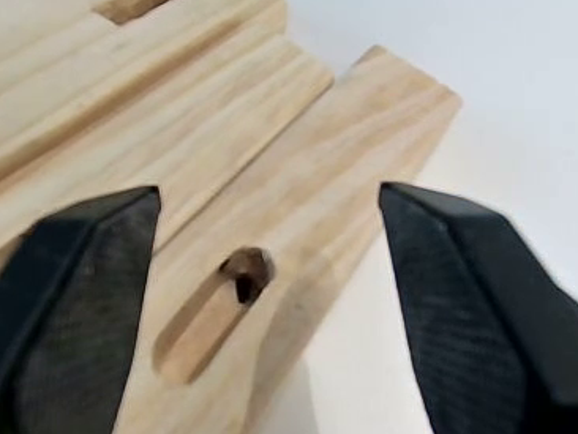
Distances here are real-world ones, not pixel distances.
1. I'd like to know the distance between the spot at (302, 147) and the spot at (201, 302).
5.2 cm
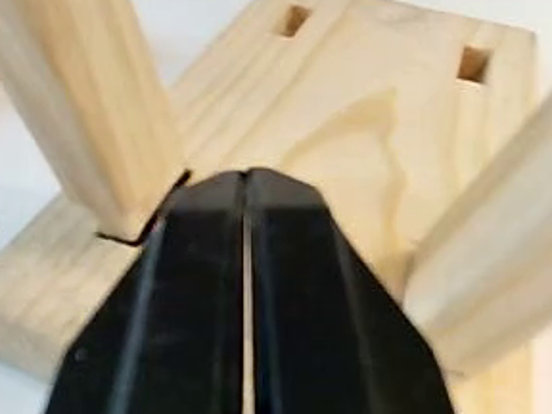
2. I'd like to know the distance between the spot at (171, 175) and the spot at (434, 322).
6.1 cm
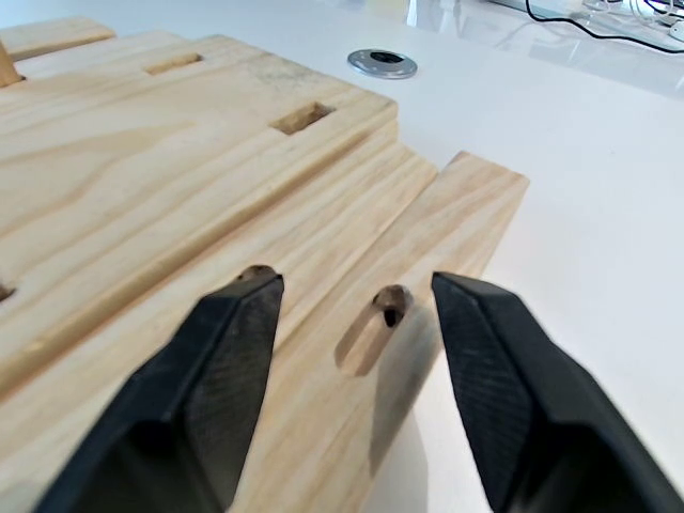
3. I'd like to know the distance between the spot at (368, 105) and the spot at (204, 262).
12.2 cm
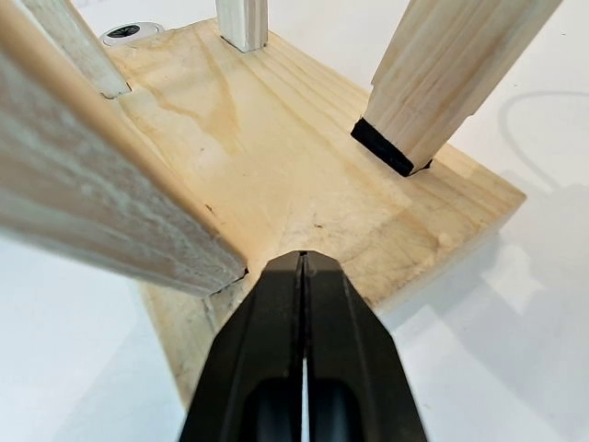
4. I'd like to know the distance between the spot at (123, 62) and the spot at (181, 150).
11.3 cm
